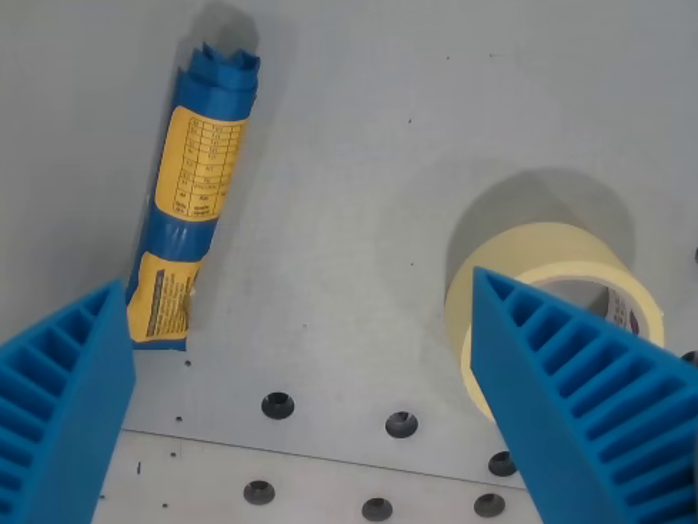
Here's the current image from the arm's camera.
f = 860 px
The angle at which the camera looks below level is 66°.
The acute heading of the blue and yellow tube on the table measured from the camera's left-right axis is 72°.
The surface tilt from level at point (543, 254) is 90°.
